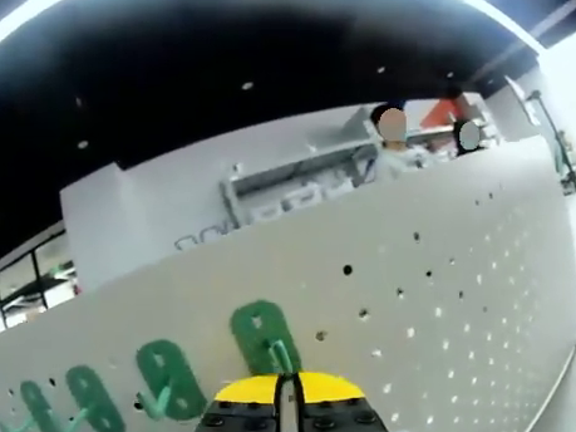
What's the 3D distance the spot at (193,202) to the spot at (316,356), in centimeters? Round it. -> ~259cm
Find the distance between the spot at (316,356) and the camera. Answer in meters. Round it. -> ~0.12m
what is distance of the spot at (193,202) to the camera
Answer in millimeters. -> ~2520mm
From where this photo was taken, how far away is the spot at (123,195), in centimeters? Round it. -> ~225cm
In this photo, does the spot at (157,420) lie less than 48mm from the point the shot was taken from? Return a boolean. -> false
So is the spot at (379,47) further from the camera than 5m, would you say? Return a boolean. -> false
